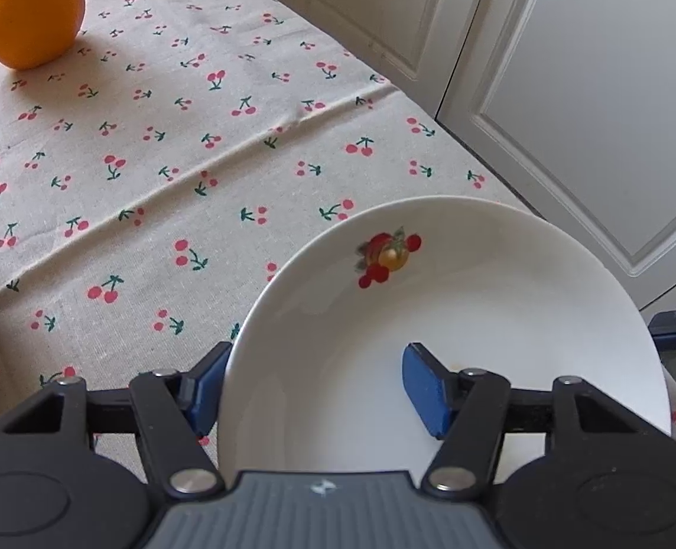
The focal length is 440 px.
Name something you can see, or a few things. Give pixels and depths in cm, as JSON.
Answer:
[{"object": "cloth", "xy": [187, 128], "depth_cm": 23.0}]

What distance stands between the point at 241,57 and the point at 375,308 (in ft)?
0.646

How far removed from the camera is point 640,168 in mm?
574

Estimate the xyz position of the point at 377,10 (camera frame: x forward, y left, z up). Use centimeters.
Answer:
(81.9, -8.8, 56.0)

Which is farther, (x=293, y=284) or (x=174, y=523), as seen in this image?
(x=293, y=284)

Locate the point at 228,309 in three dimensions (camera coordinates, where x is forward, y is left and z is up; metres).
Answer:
(0.184, 0.047, -0.015)

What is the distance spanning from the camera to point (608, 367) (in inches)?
6.37

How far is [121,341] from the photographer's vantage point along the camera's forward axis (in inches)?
6.65

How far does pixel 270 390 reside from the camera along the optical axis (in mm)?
135

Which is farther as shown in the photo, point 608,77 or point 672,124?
point 608,77

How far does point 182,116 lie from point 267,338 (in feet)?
0.538

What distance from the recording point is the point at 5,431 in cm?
6.5

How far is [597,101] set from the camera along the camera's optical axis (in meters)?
0.572

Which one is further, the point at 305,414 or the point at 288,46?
the point at 288,46

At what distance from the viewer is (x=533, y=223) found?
0.552 ft

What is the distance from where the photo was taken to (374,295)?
0.527 ft

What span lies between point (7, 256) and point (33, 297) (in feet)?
0.104

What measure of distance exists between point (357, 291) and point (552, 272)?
8.6cm
